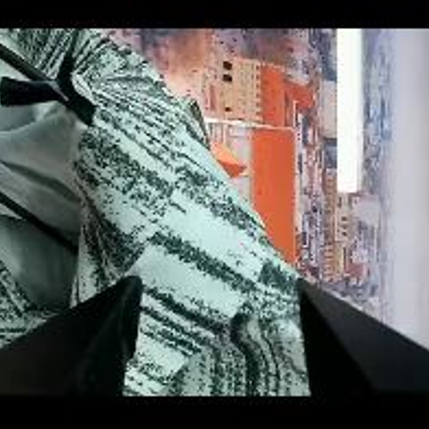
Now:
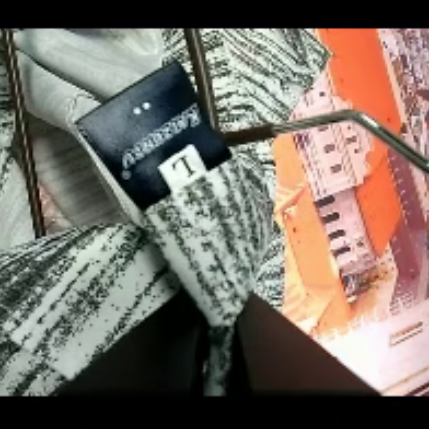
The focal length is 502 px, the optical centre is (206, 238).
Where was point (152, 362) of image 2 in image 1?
on the gripper
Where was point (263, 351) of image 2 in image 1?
on the gripper
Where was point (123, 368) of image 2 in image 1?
on the gripper
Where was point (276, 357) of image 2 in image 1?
on the gripper
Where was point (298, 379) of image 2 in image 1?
on the gripper
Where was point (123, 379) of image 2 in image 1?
on the gripper
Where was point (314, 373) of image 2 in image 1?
on the gripper
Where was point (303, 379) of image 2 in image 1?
on the gripper
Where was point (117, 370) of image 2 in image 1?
on the gripper
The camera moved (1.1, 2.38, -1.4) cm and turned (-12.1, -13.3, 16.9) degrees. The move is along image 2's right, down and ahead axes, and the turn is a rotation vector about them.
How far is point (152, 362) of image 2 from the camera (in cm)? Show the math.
Match in image 1: it moves with the camera, so can't triangulate
Depth ≈ 10.4 cm
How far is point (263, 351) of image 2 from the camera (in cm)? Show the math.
Match in image 1: it moves with the camera, so can't triangulate
Depth ≈ 10.8 cm
